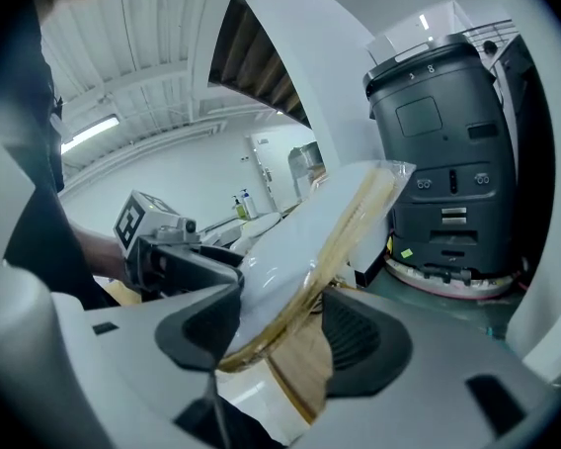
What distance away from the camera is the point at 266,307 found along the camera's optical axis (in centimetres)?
8.8

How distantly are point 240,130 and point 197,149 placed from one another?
1.071m

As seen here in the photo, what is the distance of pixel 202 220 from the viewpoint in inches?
109.69

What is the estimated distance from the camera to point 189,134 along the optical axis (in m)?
2.370

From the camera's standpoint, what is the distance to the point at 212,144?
275.0cm

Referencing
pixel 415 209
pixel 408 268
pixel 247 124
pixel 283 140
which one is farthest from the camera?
pixel 283 140

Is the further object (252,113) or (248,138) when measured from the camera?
(248,138)

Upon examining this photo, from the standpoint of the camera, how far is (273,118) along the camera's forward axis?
3.265 m

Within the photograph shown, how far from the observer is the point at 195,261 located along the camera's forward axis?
12.5 cm

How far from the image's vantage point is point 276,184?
11.232ft

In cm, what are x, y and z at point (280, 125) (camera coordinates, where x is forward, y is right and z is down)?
(336.5, -2.2, -253.7)

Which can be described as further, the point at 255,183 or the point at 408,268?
the point at 255,183

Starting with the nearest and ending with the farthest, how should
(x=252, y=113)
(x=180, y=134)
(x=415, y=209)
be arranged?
(x=415, y=209)
(x=180, y=134)
(x=252, y=113)

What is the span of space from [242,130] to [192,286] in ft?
12.156

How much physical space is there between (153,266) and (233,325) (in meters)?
0.122

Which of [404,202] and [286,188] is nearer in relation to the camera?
[404,202]

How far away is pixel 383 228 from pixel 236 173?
2940mm

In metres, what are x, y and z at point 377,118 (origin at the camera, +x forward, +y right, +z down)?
(0.498, 0.431, -0.467)

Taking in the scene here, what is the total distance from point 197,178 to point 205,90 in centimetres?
163.2

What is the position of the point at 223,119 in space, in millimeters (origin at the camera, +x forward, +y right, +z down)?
(2434, -1124, -2044)

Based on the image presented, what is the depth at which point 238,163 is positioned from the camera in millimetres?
3031

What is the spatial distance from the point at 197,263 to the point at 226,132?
3.588 meters

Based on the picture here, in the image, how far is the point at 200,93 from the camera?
1.519 meters
